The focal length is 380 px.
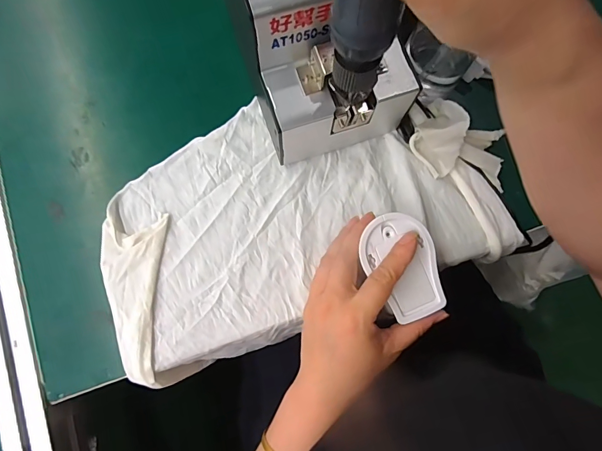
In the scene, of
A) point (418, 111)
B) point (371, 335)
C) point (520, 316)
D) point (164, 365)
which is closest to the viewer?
point (371, 335)

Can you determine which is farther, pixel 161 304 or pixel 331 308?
pixel 161 304

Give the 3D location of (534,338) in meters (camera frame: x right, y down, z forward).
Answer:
(0.638, 0.310, 1.031)

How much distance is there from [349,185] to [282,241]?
0.087m

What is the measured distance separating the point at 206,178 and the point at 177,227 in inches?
2.18

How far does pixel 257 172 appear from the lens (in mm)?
380

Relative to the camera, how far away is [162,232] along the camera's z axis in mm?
359

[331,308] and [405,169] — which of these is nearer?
[331,308]

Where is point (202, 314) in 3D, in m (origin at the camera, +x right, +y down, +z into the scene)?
(-0.091, 0.082, 0.348)

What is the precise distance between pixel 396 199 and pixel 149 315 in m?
0.259

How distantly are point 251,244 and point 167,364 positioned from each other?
0.132m

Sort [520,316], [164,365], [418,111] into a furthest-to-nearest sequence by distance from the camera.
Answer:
[520,316] > [418,111] > [164,365]

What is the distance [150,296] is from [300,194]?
0.170 meters

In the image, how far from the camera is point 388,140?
1.269 feet

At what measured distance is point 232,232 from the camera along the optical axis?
36.4 centimetres

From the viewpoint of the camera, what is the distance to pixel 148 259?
1.156 feet

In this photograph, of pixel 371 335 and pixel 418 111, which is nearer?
pixel 371 335

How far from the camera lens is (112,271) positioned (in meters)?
0.348

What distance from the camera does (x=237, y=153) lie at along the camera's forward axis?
0.383 metres

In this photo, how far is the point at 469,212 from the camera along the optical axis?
371 mm

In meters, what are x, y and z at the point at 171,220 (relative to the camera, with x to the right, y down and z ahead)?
(-0.125, -0.005, 0.366)

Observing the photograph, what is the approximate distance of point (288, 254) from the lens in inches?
14.23

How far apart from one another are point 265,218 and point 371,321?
0.144 meters
